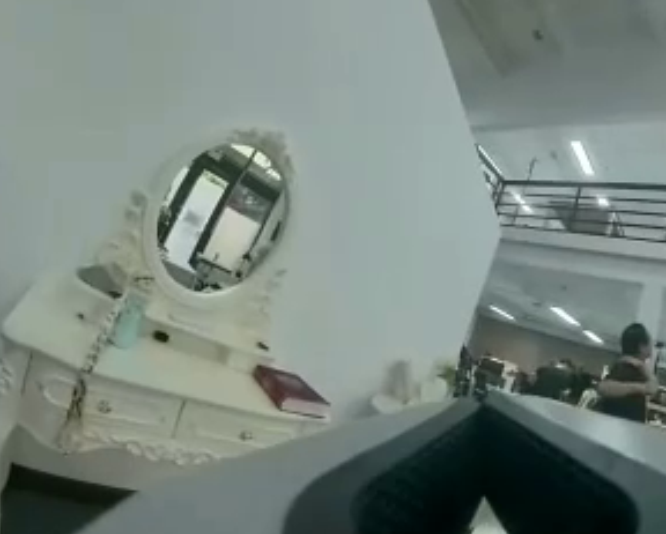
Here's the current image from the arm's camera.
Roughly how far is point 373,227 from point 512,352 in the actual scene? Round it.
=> 4.9 m.
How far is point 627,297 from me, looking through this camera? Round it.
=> 3.1 m.
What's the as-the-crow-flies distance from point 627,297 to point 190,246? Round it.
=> 4.3 m.
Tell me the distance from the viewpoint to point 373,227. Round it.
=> 1.7 m.
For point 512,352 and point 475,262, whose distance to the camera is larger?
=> Point 512,352.
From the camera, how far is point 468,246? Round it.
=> 2.1 m.
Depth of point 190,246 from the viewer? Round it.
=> 1.4 m.
